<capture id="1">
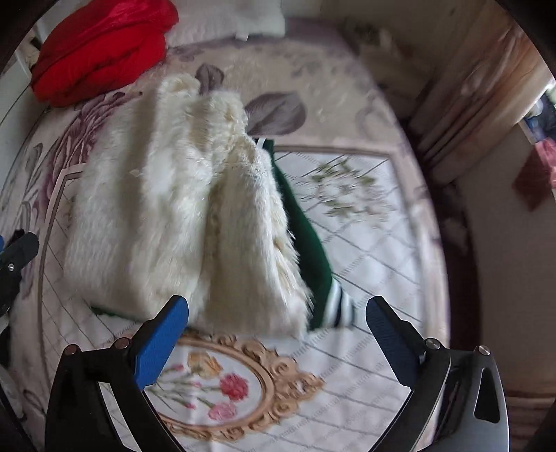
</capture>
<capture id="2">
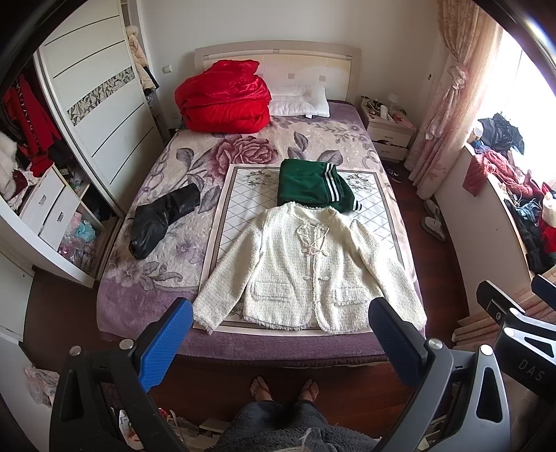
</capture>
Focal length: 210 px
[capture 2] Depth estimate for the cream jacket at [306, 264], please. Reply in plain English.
The range from the camera to the cream jacket at [306, 264] is 32.4 in.

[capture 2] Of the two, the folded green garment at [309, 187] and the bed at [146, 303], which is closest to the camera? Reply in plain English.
Between the folded green garment at [309, 187] and the bed at [146, 303], the one closer to the camera is the bed.

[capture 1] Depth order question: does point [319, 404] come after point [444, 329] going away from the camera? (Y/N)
N

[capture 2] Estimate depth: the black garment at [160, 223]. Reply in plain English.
Seen from the camera, the black garment at [160, 223] lies at a depth of 33.4 in.

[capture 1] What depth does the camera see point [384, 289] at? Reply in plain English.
Point [384, 289] has a depth from the camera of 15.0 in.

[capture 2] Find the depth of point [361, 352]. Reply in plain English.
Seen from the camera, point [361, 352] lies at a depth of 25.5 in.

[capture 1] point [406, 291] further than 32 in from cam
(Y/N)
N

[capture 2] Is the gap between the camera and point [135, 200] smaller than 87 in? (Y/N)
Y

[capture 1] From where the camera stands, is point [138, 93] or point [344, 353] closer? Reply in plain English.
From the camera's viewpoint, the closer of point [138, 93] and point [344, 353] is point [344, 353].

